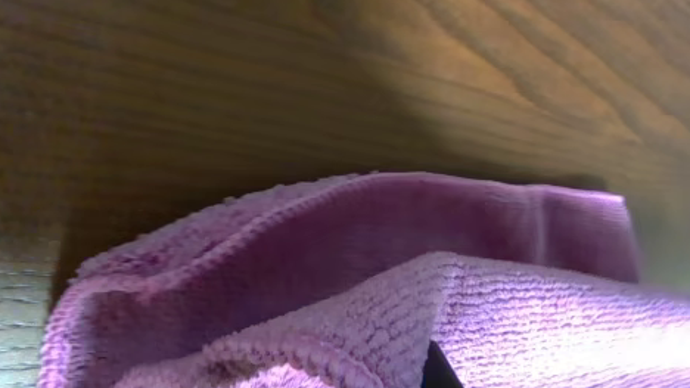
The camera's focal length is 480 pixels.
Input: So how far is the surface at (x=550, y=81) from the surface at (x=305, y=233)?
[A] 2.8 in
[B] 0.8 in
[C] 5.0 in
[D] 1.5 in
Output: [C] 5.0 in
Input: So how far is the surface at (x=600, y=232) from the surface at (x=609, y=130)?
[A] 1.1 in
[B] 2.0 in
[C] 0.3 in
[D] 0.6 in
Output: [B] 2.0 in
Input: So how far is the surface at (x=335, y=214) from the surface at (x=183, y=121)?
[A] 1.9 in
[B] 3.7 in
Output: [A] 1.9 in
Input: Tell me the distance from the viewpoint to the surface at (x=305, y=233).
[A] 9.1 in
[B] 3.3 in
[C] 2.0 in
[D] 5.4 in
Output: [D] 5.4 in
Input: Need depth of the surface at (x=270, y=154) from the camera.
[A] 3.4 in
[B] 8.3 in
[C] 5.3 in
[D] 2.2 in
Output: [C] 5.3 in
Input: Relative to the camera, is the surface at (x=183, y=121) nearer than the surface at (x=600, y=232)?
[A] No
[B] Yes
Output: [B] Yes
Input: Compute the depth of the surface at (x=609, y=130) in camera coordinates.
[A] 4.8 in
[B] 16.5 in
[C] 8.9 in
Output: [C] 8.9 in
